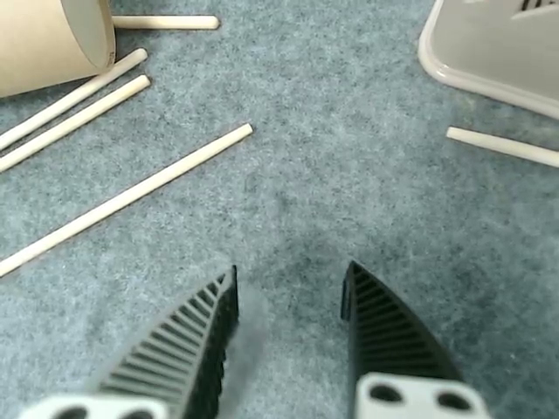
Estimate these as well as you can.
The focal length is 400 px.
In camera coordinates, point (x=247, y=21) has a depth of 17.9 cm.
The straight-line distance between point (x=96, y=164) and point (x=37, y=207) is 3.1 cm.
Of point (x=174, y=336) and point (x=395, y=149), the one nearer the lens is point (x=174, y=336).
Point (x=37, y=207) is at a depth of 17.1 cm.
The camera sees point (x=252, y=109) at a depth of 17.0 cm.
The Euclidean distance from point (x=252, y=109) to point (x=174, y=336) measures 10.6 cm.
